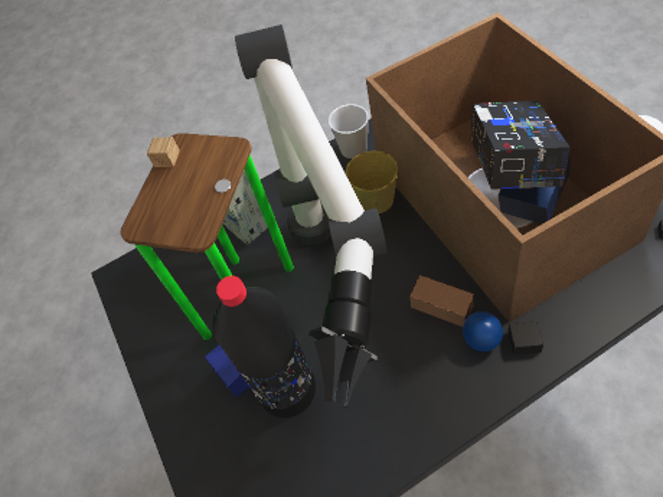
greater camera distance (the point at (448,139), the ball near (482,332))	The point at (448,139)
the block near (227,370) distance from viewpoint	92.4 cm
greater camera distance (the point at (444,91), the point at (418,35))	The point at (418,35)
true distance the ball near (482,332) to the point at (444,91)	43.7 cm
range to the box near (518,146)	86.7 cm
